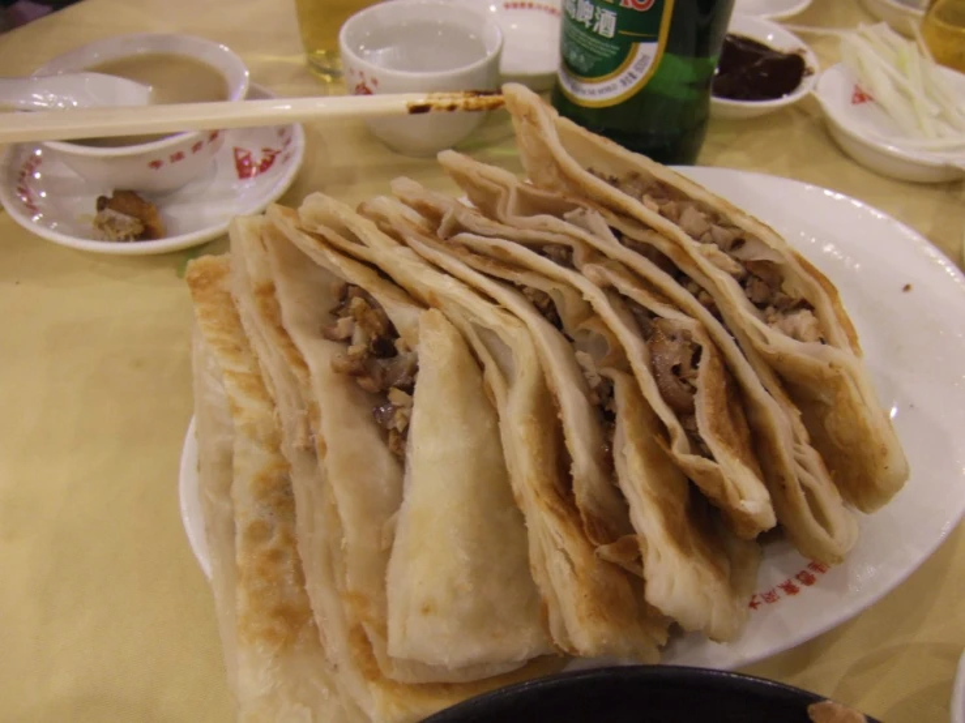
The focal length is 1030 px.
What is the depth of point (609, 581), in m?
0.282
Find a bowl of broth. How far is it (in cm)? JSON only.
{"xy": [167, 85], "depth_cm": 47.3}
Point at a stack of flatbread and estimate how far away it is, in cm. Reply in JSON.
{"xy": [512, 426], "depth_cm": 29.0}
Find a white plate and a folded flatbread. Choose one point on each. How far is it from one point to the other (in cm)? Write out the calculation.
White plate: pixel (777, 43), depth ≈ 52.4 cm
Folded flatbread: pixel (325, 527), depth ≈ 30.5 cm
Gap in the image plane ≈ 29.0 cm
Depth gap = 52.4 - 30.5 = 21.9 cm
Straight-line distance = √(gap in the image plane² + depth gap²) = √(29.0² + 21.9²) = 36.3 cm
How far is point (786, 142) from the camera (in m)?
0.505
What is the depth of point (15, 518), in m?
0.360
